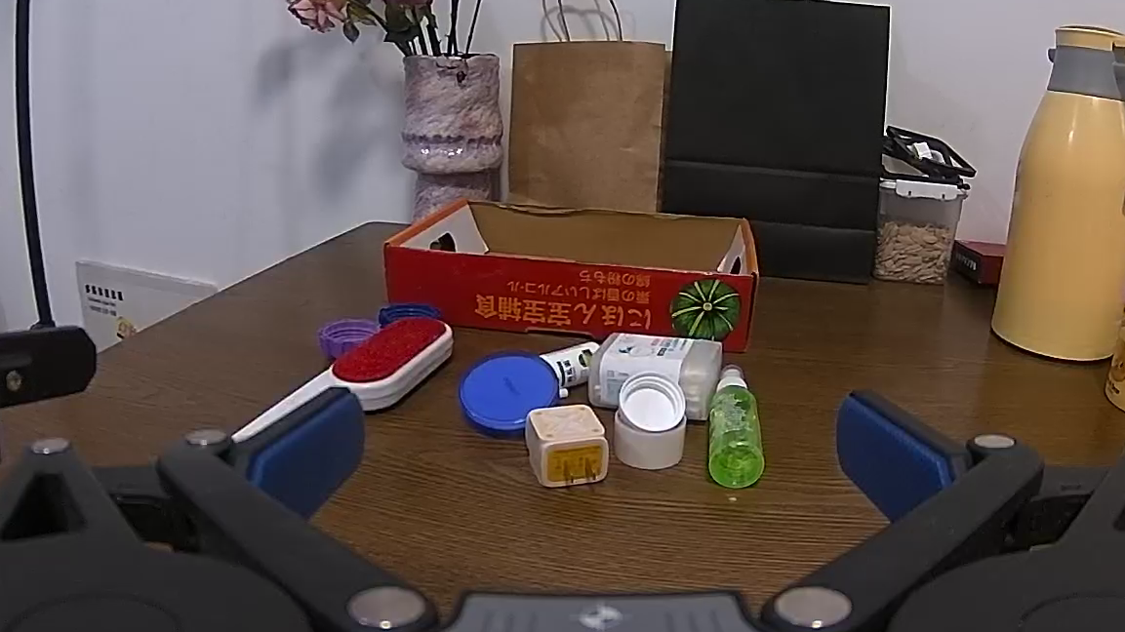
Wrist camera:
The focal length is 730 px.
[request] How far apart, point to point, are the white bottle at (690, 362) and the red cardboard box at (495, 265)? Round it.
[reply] 21 cm
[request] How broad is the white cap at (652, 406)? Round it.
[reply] 4 cm
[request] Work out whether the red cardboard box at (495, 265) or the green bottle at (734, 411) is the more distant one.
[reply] The red cardboard box
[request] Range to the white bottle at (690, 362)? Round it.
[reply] 48 cm
